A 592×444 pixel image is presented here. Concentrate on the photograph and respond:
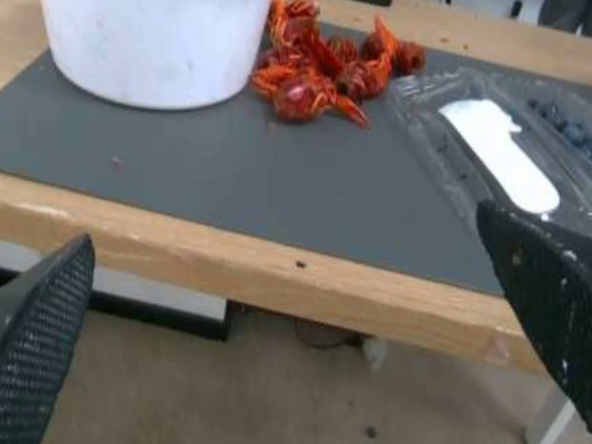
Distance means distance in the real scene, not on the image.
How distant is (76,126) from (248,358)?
0.958m

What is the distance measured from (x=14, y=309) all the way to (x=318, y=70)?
15.41 inches

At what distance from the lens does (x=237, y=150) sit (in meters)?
0.345

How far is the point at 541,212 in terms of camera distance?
33.7cm

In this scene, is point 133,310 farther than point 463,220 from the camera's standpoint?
Yes

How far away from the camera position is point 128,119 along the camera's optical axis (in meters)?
0.341

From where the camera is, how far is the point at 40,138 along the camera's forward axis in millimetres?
299

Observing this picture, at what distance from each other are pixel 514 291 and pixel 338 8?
2.081 ft

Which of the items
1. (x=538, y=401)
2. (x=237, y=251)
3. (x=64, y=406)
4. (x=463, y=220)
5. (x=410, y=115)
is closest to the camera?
(x=237, y=251)

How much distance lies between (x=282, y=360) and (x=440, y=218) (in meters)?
0.953

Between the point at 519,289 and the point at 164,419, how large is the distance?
1059 millimetres

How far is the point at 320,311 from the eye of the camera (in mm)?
273

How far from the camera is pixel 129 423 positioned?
102.1cm

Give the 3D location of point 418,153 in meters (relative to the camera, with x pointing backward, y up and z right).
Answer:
(-0.405, 0.044, 0.103)

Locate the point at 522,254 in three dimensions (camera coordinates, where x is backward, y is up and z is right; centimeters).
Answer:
(-10.6, -0.5, 4.9)

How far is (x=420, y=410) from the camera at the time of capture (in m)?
1.252

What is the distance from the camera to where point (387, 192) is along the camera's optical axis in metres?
0.352

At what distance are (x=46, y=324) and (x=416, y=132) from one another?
375 mm

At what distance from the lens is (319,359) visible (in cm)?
128.1

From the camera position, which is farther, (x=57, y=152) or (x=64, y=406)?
(x=64, y=406)

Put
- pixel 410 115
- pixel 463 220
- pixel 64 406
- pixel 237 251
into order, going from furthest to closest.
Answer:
pixel 64 406, pixel 410 115, pixel 463 220, pixel 237 251

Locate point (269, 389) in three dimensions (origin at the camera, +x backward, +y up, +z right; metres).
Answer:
(-1.176, -0.316, -0.069)
